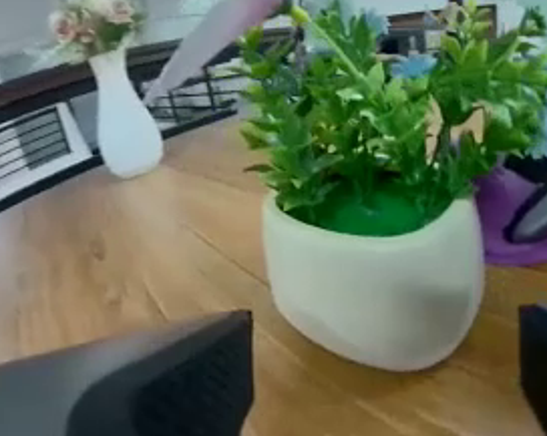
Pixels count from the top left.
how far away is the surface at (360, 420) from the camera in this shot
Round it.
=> 13 centimeters.
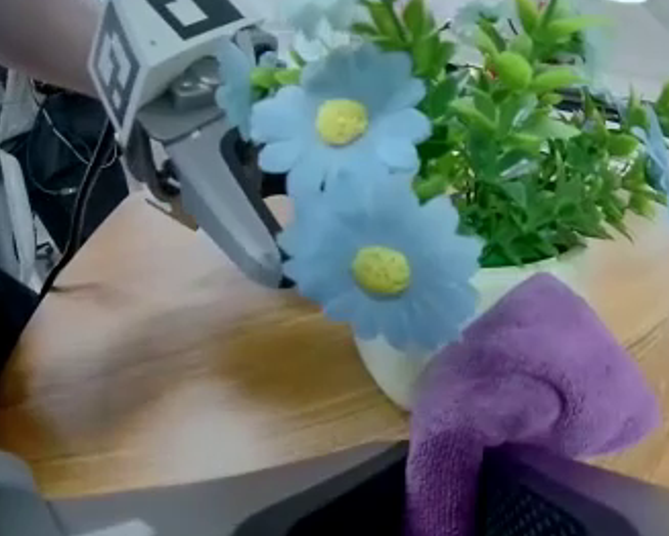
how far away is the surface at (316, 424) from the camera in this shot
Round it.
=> 14 centimeters.
